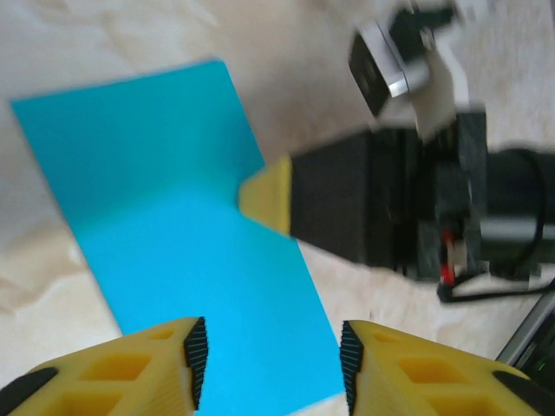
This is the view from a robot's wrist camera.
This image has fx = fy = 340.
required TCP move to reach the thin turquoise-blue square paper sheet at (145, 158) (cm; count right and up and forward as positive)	(-6.1, 2.4, 8.6)
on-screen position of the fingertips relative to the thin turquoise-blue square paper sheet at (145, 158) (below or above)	below
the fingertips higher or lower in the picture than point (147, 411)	higher
